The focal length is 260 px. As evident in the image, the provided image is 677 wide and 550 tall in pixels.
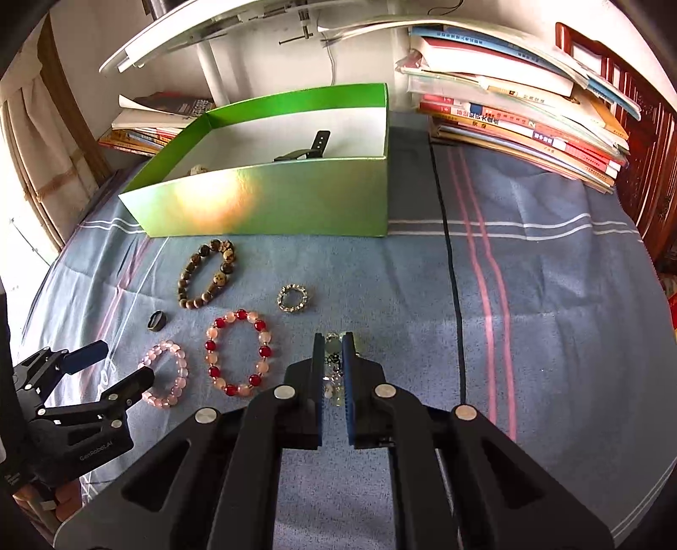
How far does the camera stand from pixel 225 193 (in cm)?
18.4

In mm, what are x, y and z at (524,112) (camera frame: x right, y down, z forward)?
(198, -170, 178)

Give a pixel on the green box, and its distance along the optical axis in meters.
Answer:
(271, 203), 0.188 meters

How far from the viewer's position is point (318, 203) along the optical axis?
0.182 metres

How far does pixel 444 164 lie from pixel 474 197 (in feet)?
0.186

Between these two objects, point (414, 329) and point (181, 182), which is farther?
point (181, 182)

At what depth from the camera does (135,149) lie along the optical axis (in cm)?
39.4

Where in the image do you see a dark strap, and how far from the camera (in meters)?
(315,149), 0.267 meters

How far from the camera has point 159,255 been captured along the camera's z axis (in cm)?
23.6

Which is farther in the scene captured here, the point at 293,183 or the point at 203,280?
the point at 203,280

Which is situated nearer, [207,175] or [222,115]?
[207,175]

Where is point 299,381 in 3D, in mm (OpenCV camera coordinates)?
(-13, 38, 87)

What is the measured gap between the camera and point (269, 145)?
32.6 cm

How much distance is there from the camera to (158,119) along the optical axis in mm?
331

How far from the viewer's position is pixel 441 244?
0.629 ft

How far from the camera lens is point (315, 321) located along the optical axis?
0.170 metres

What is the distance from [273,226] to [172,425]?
0.581ft

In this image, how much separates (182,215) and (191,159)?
145 millimetres

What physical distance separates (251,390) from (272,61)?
21.57 inches
